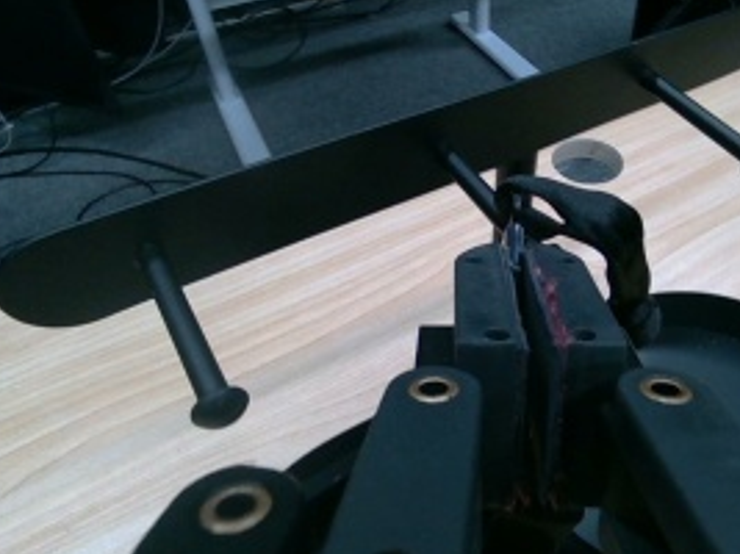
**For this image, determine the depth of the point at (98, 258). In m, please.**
~0.118 m

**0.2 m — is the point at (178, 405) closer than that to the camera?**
Nope

